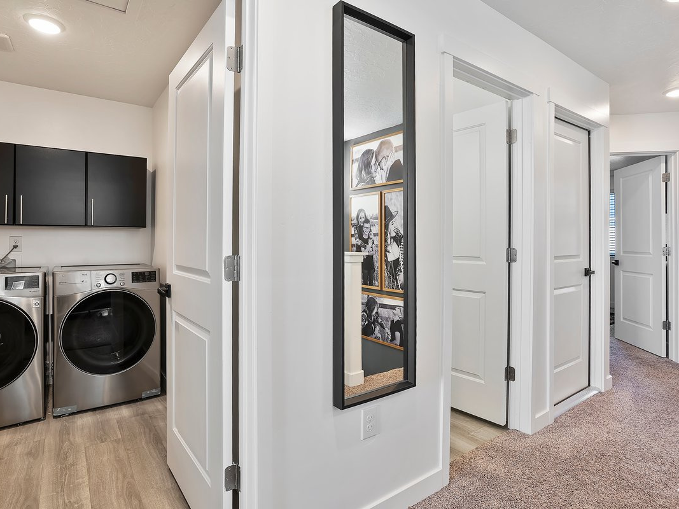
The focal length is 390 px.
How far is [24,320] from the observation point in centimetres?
239

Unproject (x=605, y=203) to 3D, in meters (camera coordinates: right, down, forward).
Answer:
(1.99, -0.38, 3.03)

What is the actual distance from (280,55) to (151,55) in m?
1.61

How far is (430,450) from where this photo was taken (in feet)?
5.91

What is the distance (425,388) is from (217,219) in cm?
116

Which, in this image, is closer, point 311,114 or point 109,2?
point 311,114

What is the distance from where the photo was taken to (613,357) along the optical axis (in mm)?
4066

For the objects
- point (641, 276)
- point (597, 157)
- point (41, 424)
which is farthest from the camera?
point (641, 276)

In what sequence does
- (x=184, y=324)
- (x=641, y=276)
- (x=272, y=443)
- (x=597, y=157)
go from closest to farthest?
(x=272, y=443), (x=184, y=324), (x=597, y=157), (x=641, y=276)

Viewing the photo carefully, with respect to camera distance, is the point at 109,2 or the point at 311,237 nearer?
the point at 311,237

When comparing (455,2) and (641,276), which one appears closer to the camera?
(455,2)

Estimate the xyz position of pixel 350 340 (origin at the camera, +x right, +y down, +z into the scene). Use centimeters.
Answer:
(4, 32, 149)

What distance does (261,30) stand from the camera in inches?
50.8

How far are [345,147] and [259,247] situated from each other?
1.67 ft

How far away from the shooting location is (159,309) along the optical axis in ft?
9.67

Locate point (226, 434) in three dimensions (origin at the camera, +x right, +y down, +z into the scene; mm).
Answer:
(-398, 630, 1357)

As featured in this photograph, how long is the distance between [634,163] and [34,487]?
20.1ft

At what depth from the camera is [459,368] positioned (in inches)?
106

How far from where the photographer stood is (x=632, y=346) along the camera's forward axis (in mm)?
4505

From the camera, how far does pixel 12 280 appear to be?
2343 millimetres

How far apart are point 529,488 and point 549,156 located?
6.05ft

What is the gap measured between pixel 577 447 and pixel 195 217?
7.69ft

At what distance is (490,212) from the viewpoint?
2480mm
